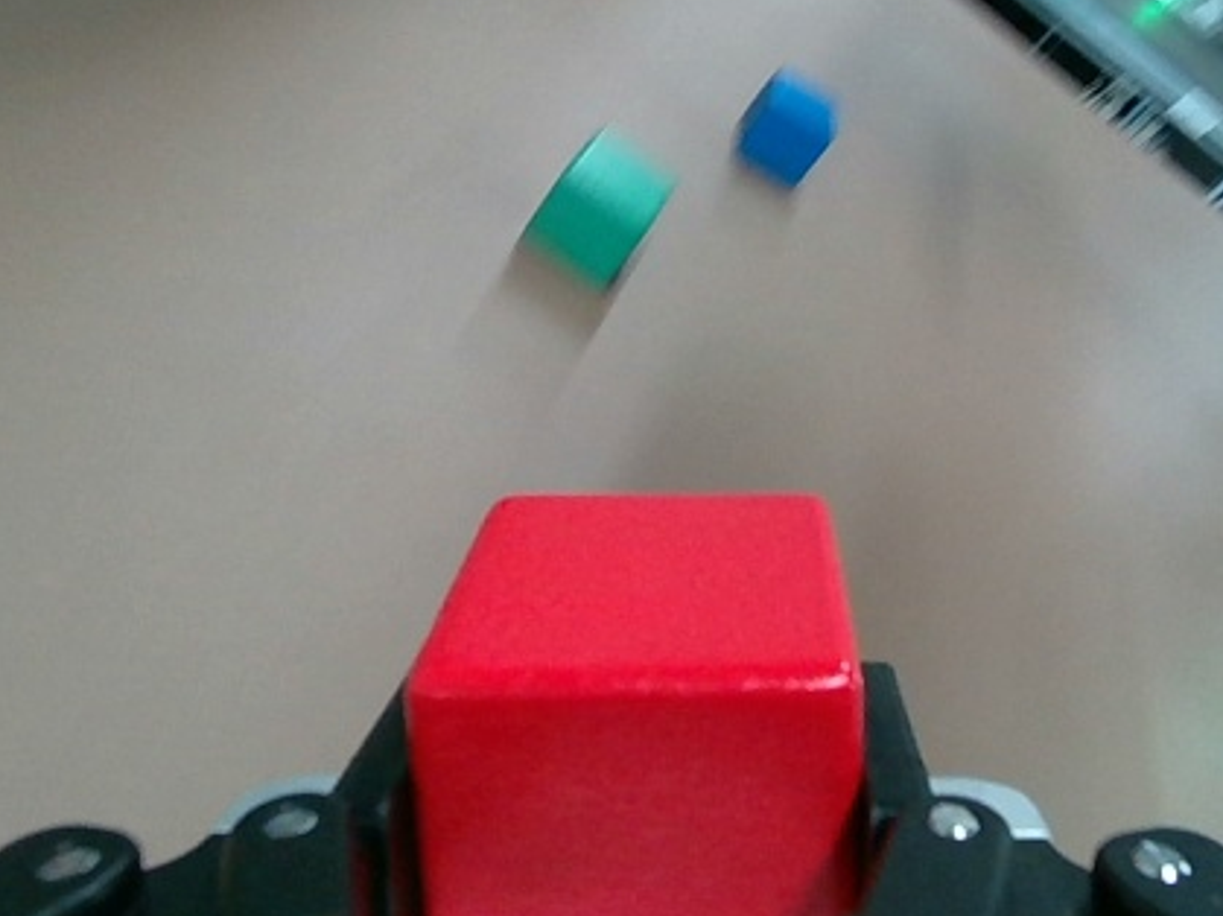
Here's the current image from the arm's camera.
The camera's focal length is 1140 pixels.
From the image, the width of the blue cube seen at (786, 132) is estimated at 5.7 cm.
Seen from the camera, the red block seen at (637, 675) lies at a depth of 11.8 cm.
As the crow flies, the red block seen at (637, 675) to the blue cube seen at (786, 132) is 65.3 cm.
